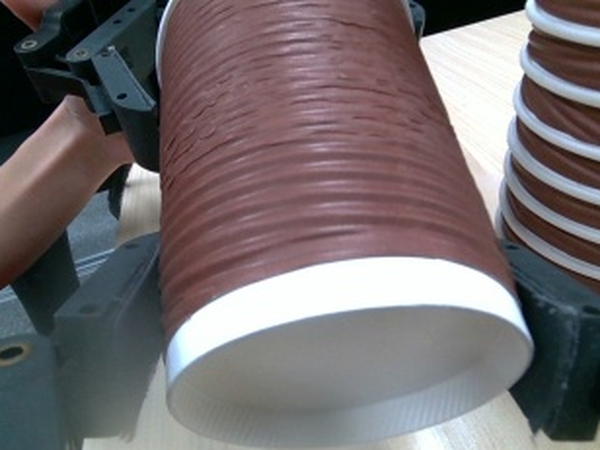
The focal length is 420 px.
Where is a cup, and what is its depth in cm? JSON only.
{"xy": [304, 195], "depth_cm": 5.9}
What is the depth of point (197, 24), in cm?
8.6
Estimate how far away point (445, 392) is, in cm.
7.7
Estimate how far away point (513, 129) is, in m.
0.153
